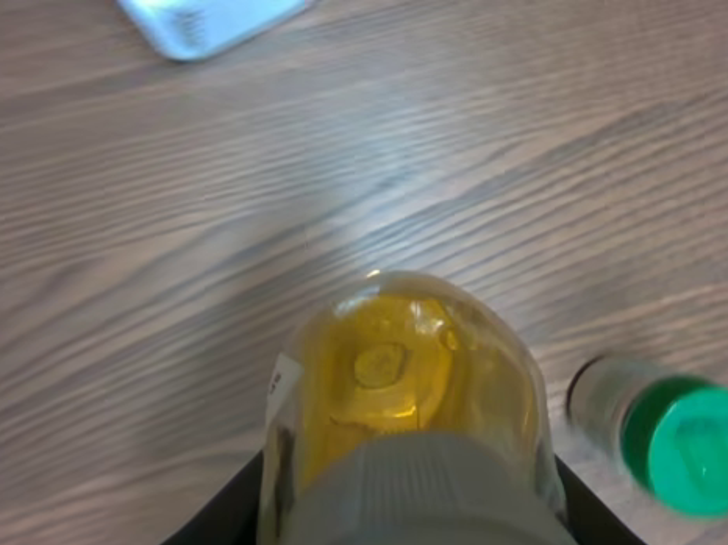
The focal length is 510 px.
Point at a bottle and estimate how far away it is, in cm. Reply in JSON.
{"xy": [674, 423], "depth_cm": 24.0}
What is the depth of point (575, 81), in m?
0.31
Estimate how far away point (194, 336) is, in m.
0.28
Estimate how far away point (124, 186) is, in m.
0.28
